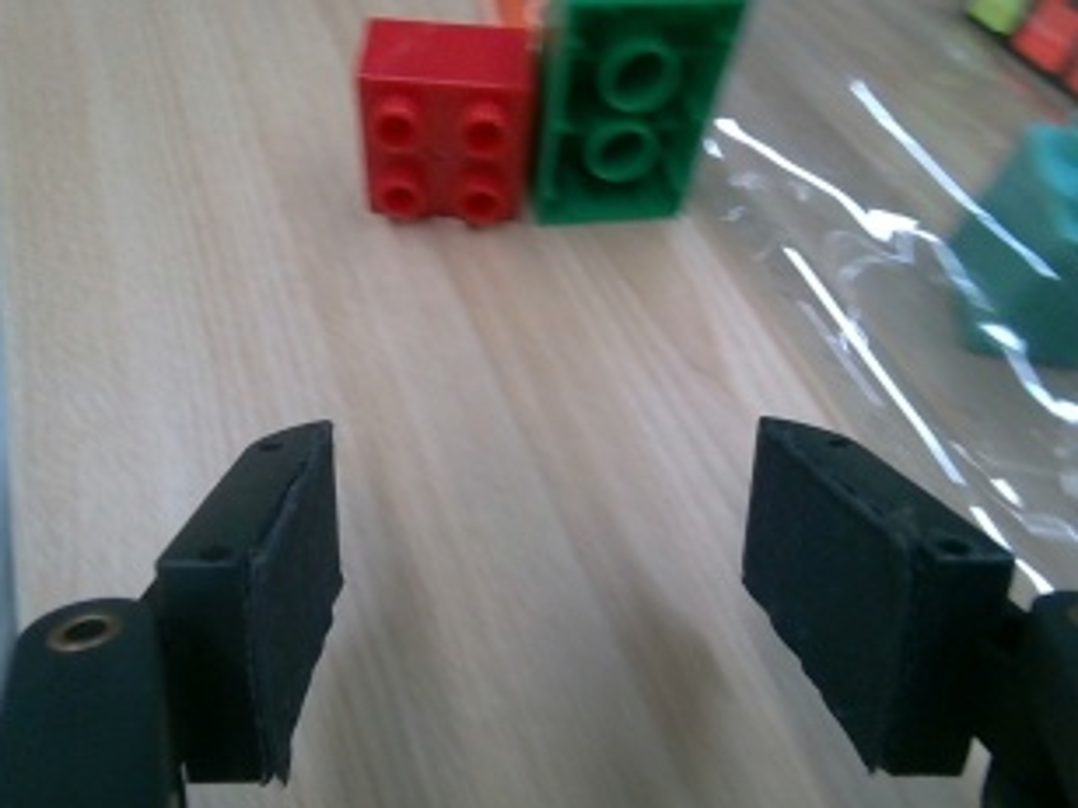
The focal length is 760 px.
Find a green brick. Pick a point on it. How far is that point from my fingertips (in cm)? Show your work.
Where the fingertips would meet: pixel (538, 478), depth ≈ 11.2 cm
Green brick: pixel (635, 54), depth ≈ 13.1 cm
Forward = object depth - fingertip depth = 13.1 - 11.2 = 1.9 cm
Right of the fingertips ≈ 1.8 cm
Down from the fingertips ≈ -7.2 cm
Distance = sqrt(forward^2 + right^2 + down^2) = sqrt(1.9^2 + 1.8^2 + (-7.2)^2) = 7.7 cm
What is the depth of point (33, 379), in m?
0.14
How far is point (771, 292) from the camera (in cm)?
15.2
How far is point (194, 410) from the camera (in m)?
0.13
